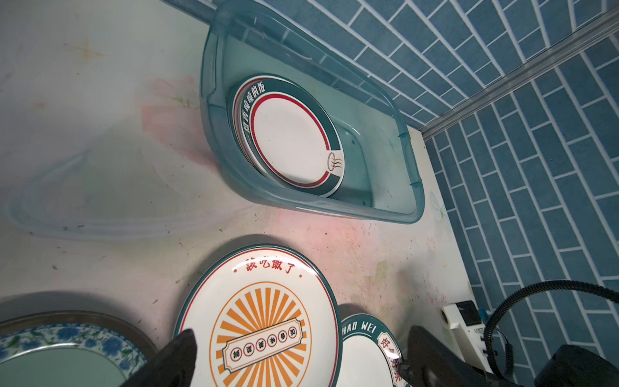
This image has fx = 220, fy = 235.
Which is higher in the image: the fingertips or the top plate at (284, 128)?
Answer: The top plate at (284, 128).
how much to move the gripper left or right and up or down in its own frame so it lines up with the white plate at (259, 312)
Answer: 49 millimetres to the left; 121 millimetres down.
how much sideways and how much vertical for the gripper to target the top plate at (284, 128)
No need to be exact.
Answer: 28 millimetres to the left; 39 millimetres up.
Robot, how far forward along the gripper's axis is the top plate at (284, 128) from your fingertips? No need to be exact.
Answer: Around 286 millimetres.
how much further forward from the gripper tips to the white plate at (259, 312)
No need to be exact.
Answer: Around 106 millimetres.
